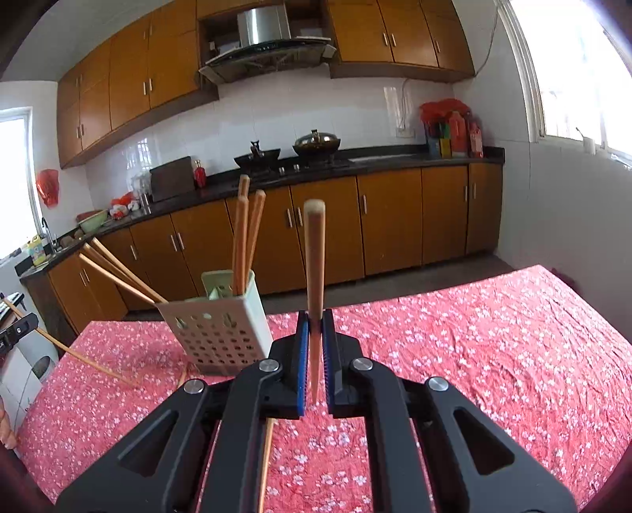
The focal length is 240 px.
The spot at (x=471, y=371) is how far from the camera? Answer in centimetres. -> 25.8 cm
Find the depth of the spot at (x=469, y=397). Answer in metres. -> 0.222 m
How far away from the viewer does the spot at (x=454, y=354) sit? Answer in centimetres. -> 29.3 cm
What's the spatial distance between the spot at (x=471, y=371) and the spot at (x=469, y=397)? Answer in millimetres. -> 47 mm
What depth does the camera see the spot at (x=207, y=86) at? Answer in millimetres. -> 1294 mm
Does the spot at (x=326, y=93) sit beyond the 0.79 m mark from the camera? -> yep
